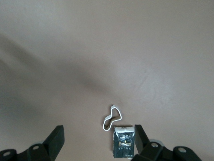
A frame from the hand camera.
Input: Is the shiny black wrapper packet at (123,146) right of the gripper or left of it?
Output: right
Input: camera to the shiny black wrapper packet at (123,146) distance pls
Output: roughly 31.3 cm
Input: tell me up or down in the wrist image to point at the shiny black wrapper packet at (123,146)
Output: down
